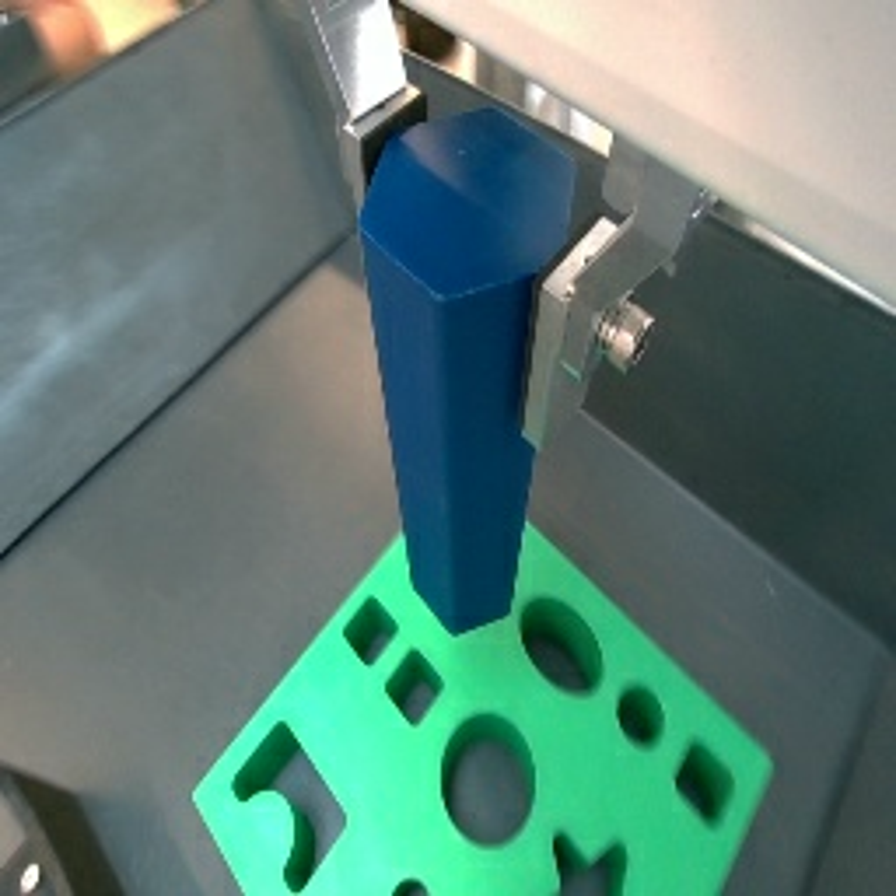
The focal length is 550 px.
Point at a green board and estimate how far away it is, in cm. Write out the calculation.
Pixel: (628, 771)
Endpoints: (257, 712), (722, 712)
Size in pixels = 722 - 257 = 465 px
Actual size ≈ 27.2 cm
Depth = focal length · actual size / size in pixels = 550 · 27.2 / 465 = 32.2 cm
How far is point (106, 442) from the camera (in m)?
0.481
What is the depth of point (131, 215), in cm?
45.3
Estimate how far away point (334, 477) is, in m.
0.462
